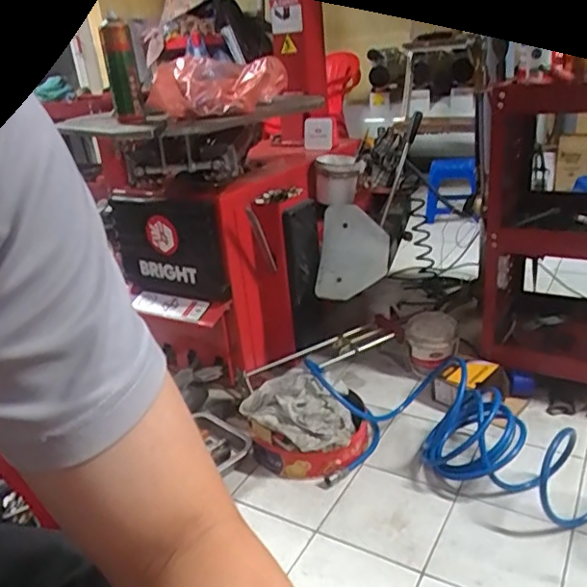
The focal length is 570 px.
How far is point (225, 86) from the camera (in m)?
1.105
